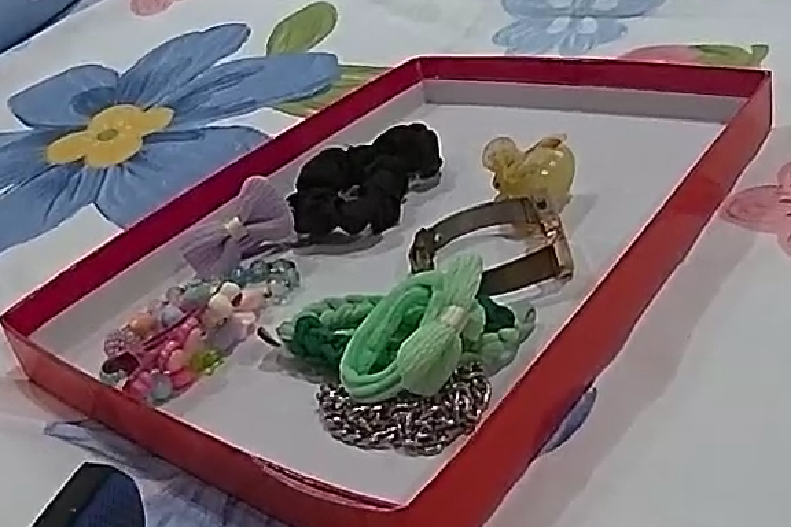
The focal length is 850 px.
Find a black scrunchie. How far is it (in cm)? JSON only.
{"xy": [352, 192], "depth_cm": 38.0}
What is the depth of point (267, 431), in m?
0.253
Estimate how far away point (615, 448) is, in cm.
22.4
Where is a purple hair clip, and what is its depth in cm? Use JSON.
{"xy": [253, 223], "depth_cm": 34.0}
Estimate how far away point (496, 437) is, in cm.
20.6
